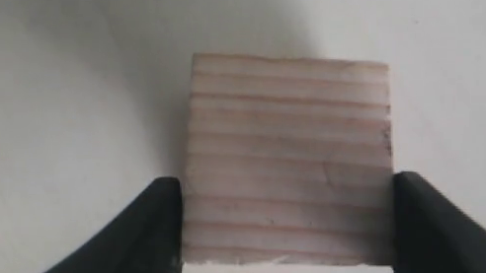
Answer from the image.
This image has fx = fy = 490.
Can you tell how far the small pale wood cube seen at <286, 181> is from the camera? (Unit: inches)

Approximately 4.4 inches.

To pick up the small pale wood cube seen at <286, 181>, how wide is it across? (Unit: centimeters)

Approximately 4.8 centimeters.

